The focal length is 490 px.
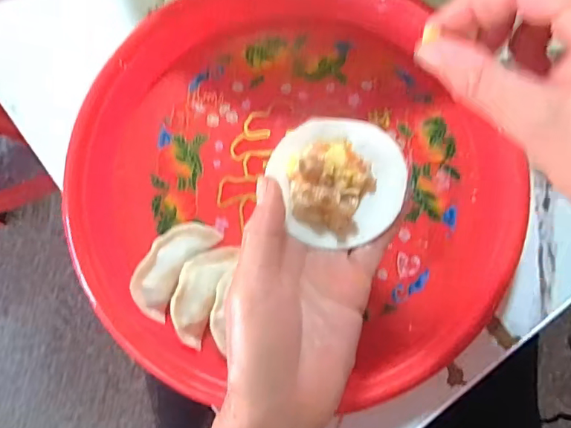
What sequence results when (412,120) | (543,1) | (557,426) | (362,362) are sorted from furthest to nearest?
(557,426) → (412,120) → (362,362) → (543,1)

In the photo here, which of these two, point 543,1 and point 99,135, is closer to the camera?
point 543,1

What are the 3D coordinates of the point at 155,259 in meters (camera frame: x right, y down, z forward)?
(-0.091, 0.032, 0.343)

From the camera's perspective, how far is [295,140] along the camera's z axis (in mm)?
274

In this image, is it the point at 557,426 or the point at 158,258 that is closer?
the point at 158,258

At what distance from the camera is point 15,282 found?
1.036 meters

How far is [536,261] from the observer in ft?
1.168

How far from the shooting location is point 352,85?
1.244 feet

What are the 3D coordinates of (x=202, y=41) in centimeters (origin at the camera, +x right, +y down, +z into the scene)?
(-6.5, -13.5, 38.1)

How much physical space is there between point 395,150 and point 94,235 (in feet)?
0.713

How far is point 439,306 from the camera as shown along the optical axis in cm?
34.2

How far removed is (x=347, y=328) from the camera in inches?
9.85

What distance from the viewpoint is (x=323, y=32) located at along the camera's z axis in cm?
38.5

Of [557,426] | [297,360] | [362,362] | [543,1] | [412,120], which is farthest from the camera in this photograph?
[557,426]

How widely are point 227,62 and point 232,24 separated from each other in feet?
0.099

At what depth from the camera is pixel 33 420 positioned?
981mm

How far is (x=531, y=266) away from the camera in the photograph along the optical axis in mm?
356

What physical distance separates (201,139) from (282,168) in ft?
0.415

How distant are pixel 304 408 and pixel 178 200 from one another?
7.54 inches

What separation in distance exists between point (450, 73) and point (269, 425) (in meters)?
0.179

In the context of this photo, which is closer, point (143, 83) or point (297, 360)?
point (297, 360)

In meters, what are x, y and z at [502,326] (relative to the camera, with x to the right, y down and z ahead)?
(0.155, 0.080, 0.348)

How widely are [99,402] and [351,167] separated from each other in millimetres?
922
